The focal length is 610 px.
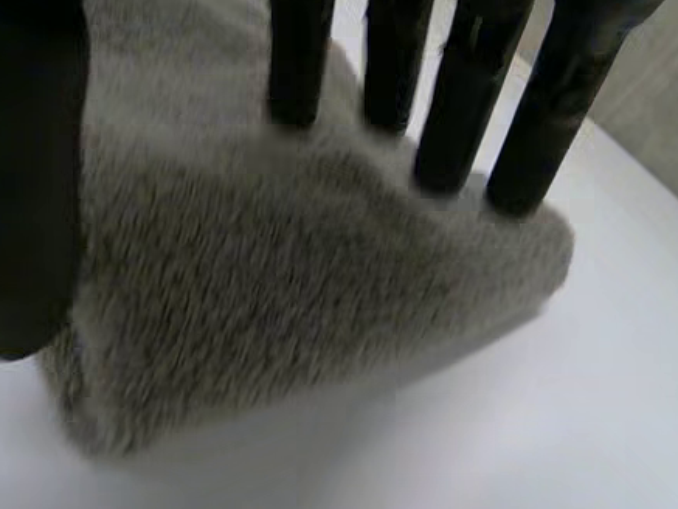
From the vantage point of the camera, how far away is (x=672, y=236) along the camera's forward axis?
523 millimetres

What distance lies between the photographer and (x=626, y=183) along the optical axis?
1.839 ft

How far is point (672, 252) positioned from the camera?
500mm

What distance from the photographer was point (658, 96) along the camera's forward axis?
61.9 centimetres
